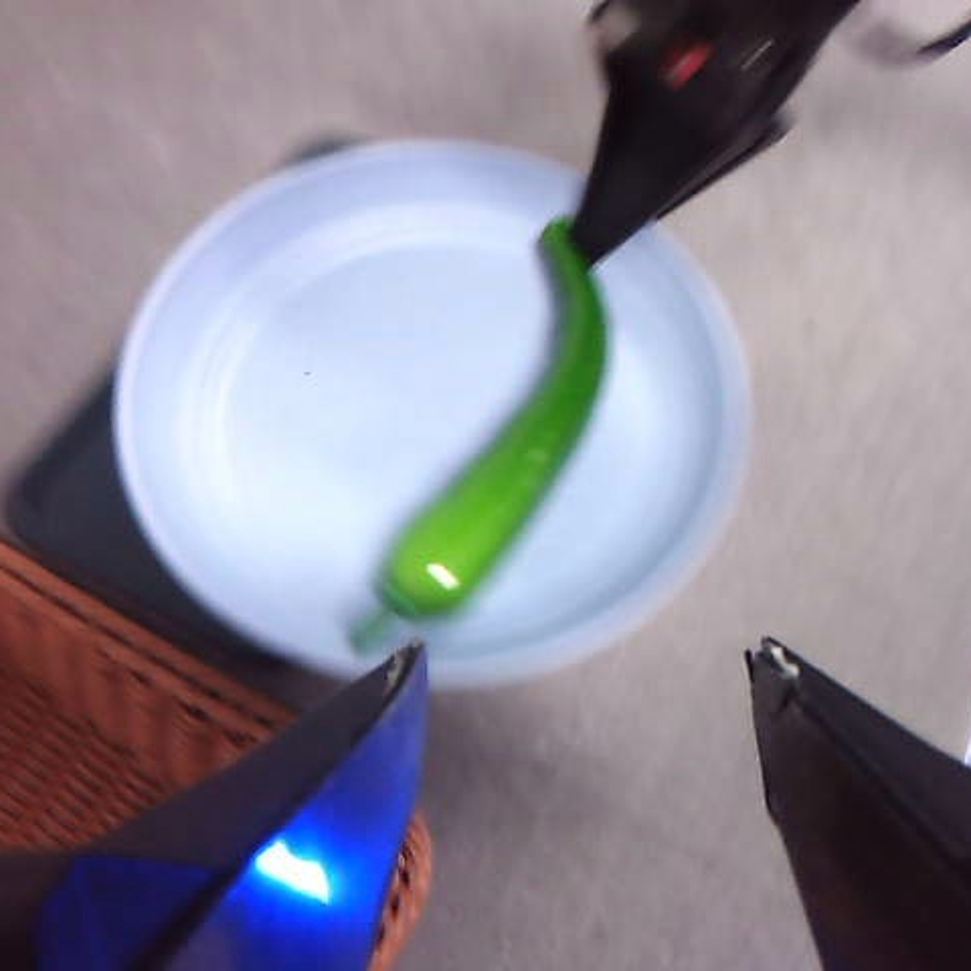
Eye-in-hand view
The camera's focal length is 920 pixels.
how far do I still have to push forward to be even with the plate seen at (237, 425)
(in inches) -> 9.4 inches
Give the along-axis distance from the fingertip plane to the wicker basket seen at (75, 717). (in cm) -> 19.8 centimetres
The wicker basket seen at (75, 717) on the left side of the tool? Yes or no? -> yes
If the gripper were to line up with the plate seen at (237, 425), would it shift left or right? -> left
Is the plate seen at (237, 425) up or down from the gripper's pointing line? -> down
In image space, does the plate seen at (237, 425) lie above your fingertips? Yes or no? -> yes
